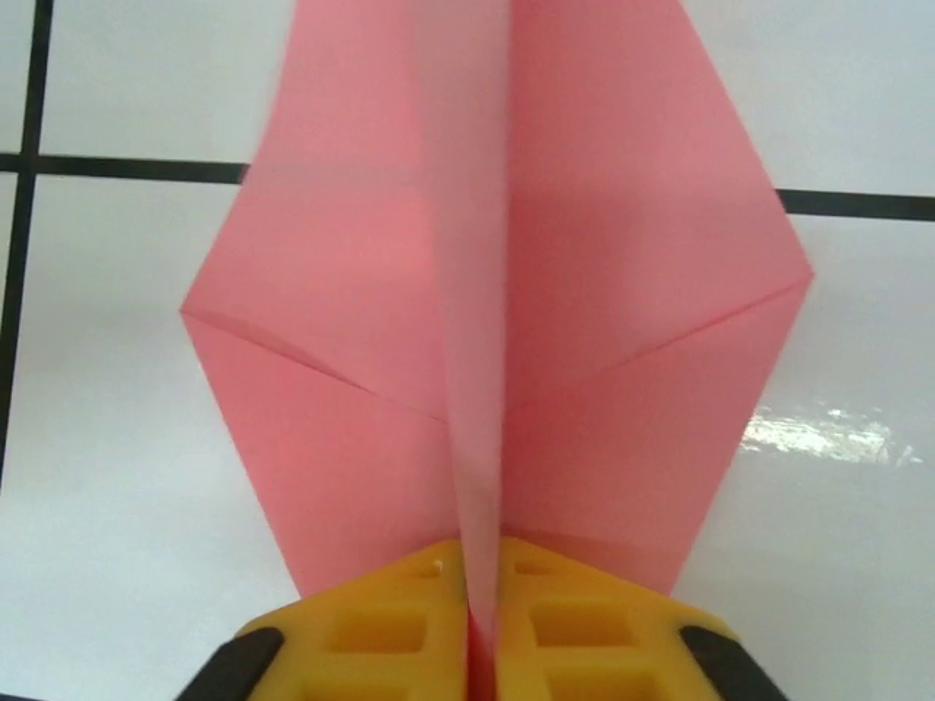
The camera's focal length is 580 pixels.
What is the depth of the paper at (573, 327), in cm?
9.8
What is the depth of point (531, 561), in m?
0.08
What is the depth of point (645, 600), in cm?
6.9
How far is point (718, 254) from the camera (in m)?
0.09
